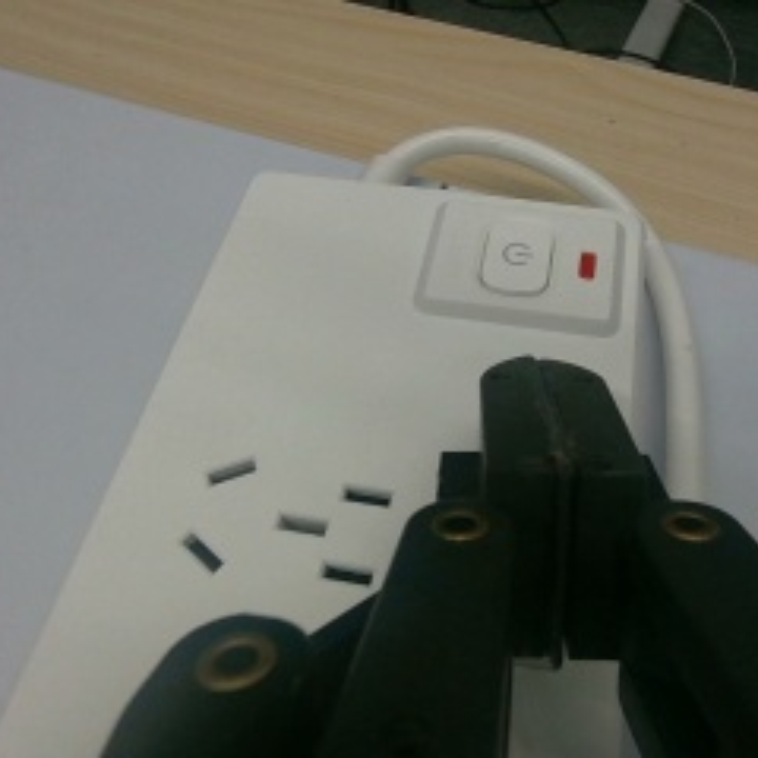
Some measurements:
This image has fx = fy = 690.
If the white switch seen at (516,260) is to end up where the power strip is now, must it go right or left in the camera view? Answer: left
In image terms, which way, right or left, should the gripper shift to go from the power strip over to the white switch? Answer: right
